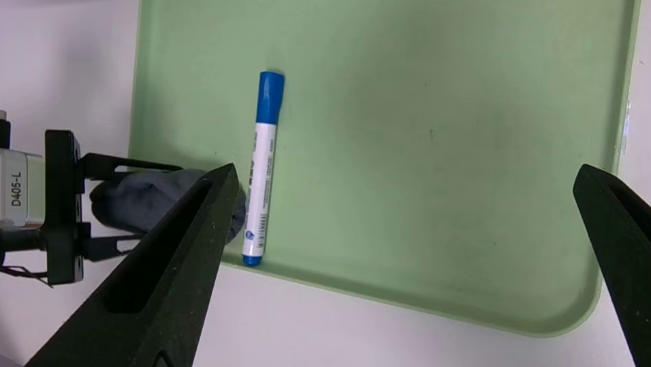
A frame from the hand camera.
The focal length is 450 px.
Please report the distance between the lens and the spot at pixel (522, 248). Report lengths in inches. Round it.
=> 10
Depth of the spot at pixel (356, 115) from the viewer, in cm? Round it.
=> 32
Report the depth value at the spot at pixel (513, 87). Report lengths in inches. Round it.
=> 11
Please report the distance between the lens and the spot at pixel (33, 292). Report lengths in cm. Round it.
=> 48
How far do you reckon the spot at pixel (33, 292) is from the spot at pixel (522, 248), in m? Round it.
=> 0.48
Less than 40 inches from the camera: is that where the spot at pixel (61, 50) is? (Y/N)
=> Y
